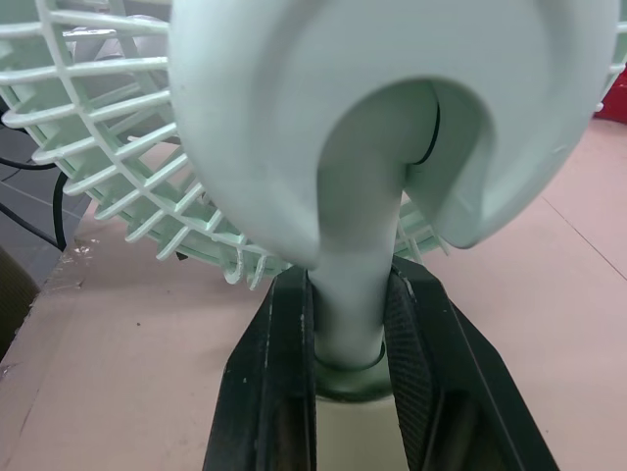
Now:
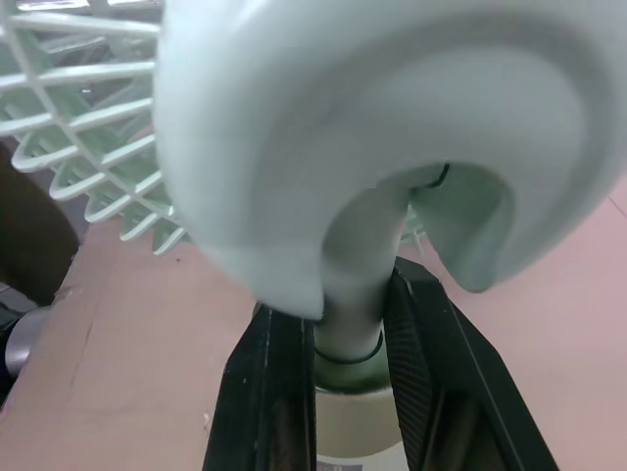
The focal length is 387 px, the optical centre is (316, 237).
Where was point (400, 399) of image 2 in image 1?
on the gripper
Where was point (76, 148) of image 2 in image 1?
moved
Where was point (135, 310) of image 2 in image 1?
[83, 385]
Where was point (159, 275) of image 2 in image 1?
[113, 342]
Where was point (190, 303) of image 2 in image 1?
[146, 374]
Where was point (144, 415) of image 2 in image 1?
out of view
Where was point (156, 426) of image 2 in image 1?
out of view
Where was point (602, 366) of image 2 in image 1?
[603, 428]
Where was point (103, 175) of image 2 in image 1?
on the gripper
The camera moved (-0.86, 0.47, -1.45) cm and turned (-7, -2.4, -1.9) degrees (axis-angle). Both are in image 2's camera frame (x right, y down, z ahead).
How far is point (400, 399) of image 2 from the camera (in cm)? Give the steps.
Match in image 1: it moves with the camera, so can't triangulate
Depth ≈ 7.4 cm
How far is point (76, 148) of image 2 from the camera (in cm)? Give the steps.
Match in image 1: it moved, so can't triangulate
Depth ≈ 6.6 cm
